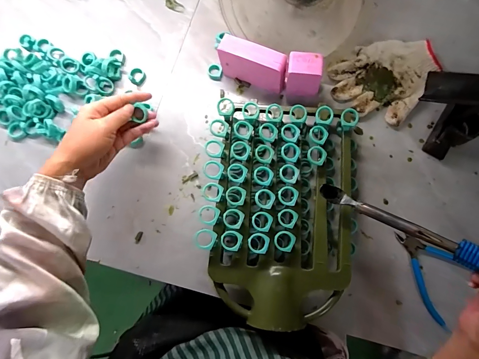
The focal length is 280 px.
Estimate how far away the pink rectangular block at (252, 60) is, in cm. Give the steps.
Edges: (217, 50), (285, 76)
Real span: about 12.0 cm
Apparent span = sqrt((285 - 217)^2 + (76 - 50)^2) = 73 px
Depth = focal length * real span / apparent span = 280 * 12.0 / 73 = 46.0 cm
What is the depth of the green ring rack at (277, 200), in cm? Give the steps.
Edges: (276, 103), (276, 331)
Real span: about 34.5 cm
Apparent span = 331 - 103 = 228 px
Depth = focal length * real span / apparent span = 280 * 34.5 / 228 = 42.4 cm
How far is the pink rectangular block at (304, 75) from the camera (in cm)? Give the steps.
Edges: (304, 52), (304, 98)
Real span: about 7.6 cm
Apparent span = 98 - 52 = 46 px
Depth = focal length * real span / apparent span = 280 * 7.6 / 46 = 46.3 cm
